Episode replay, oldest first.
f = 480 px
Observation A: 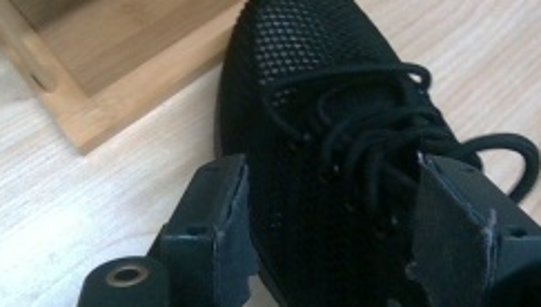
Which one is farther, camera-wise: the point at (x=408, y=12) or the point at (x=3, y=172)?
point at (x=408, y=12)

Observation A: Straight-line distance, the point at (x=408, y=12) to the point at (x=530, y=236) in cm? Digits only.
24.5

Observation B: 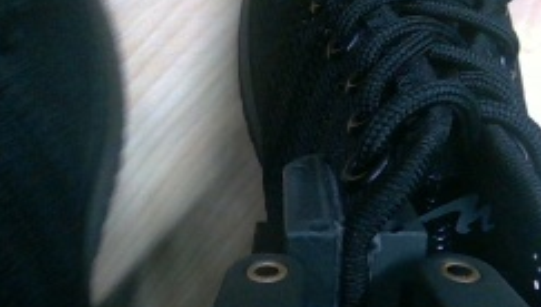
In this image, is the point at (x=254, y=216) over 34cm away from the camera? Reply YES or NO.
NO.

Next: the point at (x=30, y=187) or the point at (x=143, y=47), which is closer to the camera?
point at (x=30, y=187)

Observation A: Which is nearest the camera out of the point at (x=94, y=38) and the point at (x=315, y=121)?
point at (x=315, y=121)

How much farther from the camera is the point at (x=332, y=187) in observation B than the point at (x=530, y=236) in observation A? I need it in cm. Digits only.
2.1

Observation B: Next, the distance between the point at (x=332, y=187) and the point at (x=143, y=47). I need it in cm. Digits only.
14.3

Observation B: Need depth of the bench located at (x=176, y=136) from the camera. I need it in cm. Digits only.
19.7

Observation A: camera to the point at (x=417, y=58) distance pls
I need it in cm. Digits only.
27.8

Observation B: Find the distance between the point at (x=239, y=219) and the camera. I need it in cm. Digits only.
18.7

